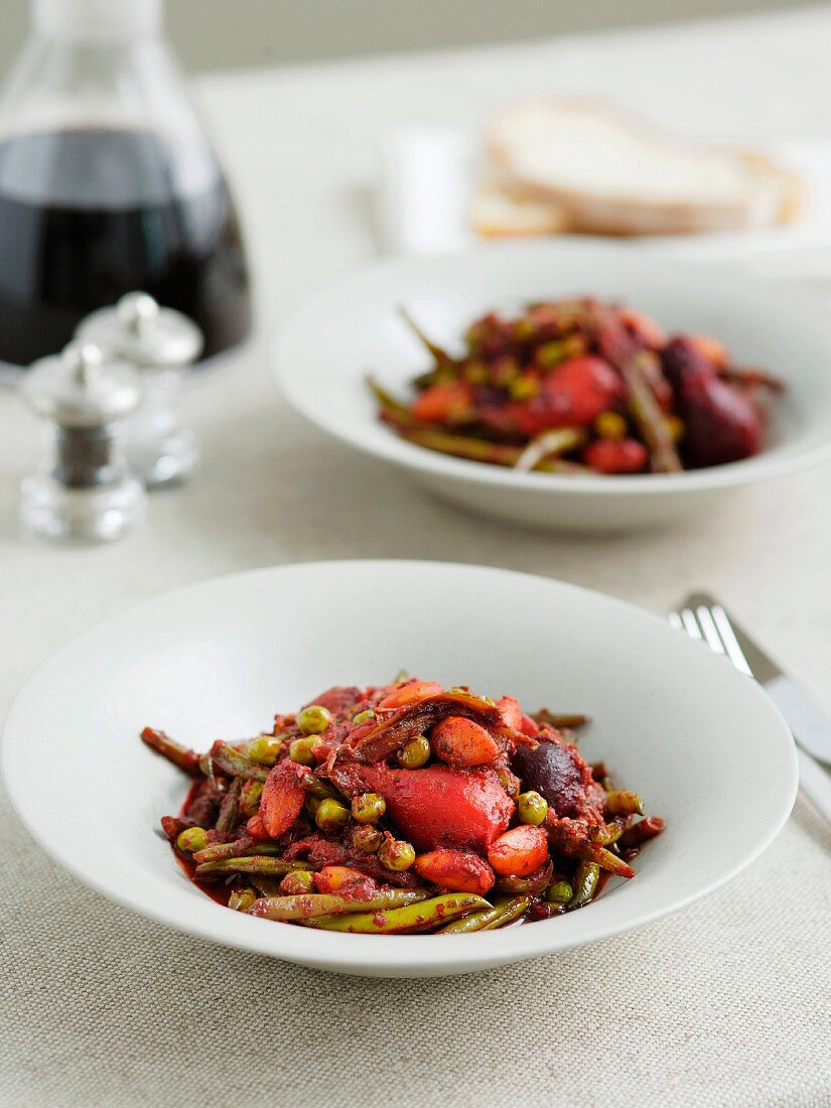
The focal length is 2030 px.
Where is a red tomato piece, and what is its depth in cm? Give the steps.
Position in the image: (435, 802)
Edges: (329, 776), (509, 820)
Size in the image = sqrt((509 - 329)^2 + (820 - 776)^2) = 185 px
True size ≈ 5.1 cm
Distance from the camera = focal length * true size / size in the image = 2030 * 5.1 / 185 = 56.0 cm
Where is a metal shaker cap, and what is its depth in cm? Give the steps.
Position in the image: (144, 332)
Edges: (84, 319), (200, 345)
Size in the image = sqrt((200 - 84)^2 + (345 - 319)^2) = 119 px
True size ≈ 4.7 cm
Distance from the camera = focal length * true size / size in the image = 2030 * 4.7 / 119 = 80.2 cm
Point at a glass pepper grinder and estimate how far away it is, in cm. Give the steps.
Position in the image: (84, 446)
Edges: (81, 540), (84, 344)
Size in the image = sqrt((84 - 81)^2 + (540 - 344)^2) = 196 px
True size ≈ 7.2 cm
Distance from the camera = focal length * true size / size in the image = 2030 * 7.2 / 196 = 74.6 cm
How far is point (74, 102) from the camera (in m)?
0.83
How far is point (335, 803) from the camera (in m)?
0.56
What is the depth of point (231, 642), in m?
0.64
